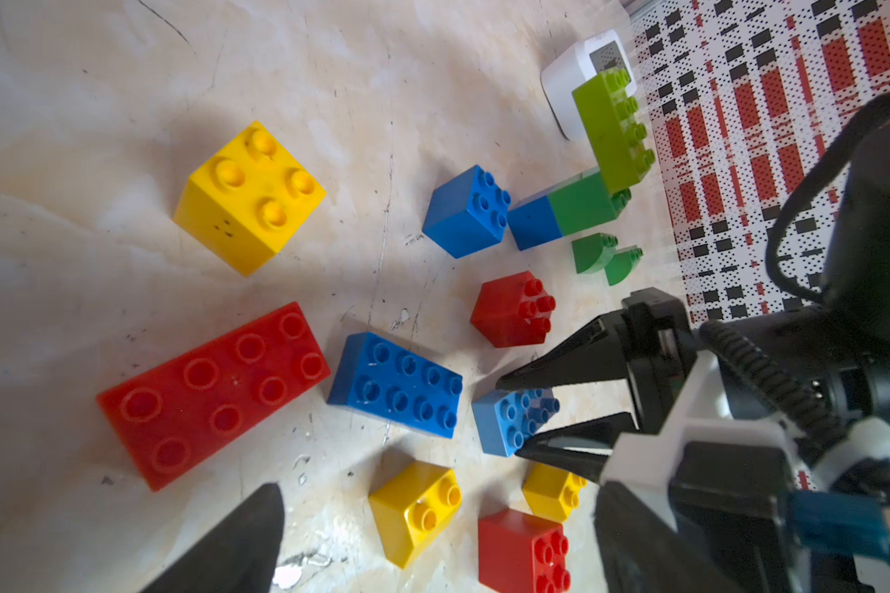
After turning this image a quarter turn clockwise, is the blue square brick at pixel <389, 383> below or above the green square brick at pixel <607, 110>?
Above
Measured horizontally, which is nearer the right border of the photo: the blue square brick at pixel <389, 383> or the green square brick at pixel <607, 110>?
The green square brick
